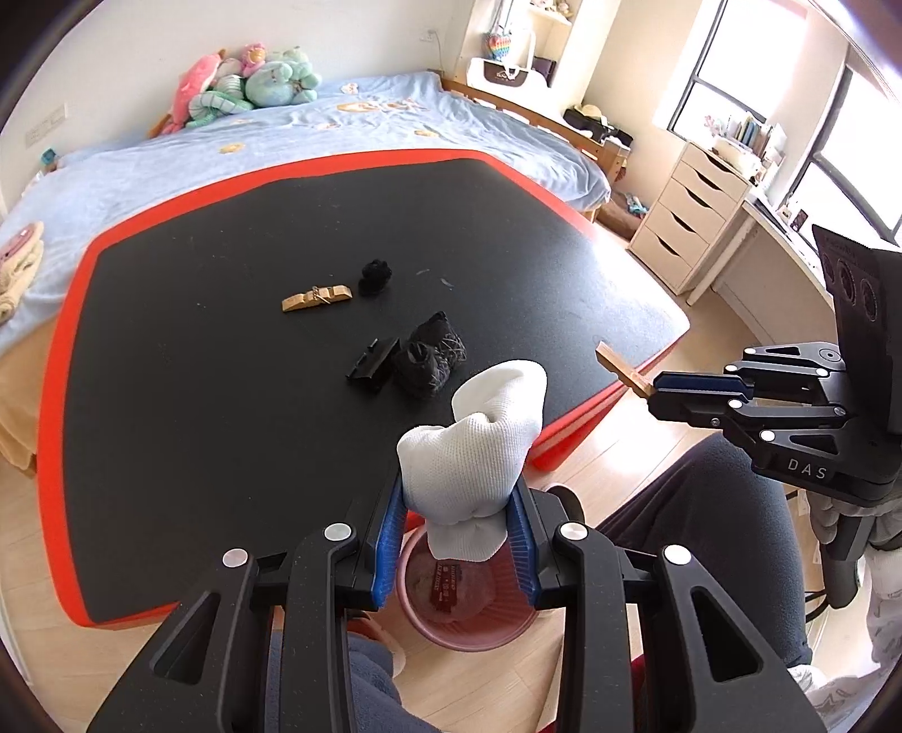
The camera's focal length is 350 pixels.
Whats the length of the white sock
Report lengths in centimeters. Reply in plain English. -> Approximately 6.7 cm.
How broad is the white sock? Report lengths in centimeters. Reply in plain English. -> About 3.6 cm, judging by the image.
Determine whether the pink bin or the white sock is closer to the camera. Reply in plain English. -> The nearer one is the white sock.
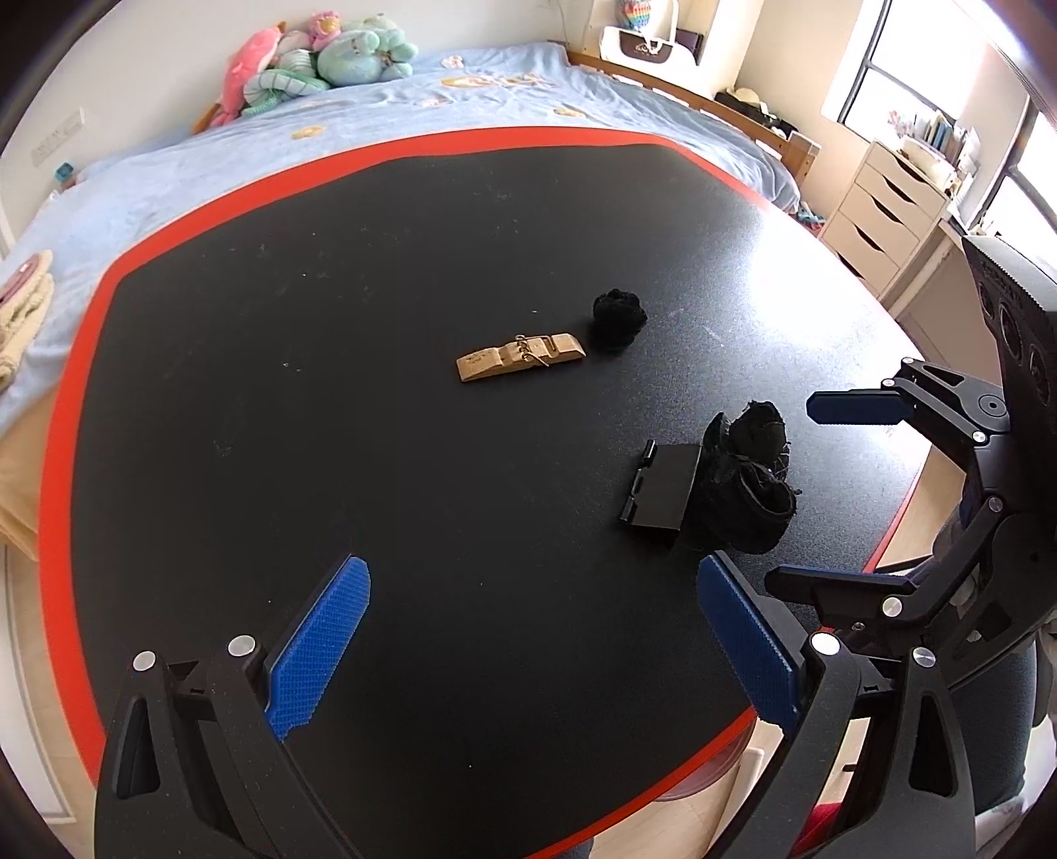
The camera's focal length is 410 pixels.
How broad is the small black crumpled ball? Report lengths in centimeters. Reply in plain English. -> About 2.6 cm, judging by the image.
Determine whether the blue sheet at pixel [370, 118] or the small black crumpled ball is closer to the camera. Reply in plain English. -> The nearer one is the small black crumpled ball.
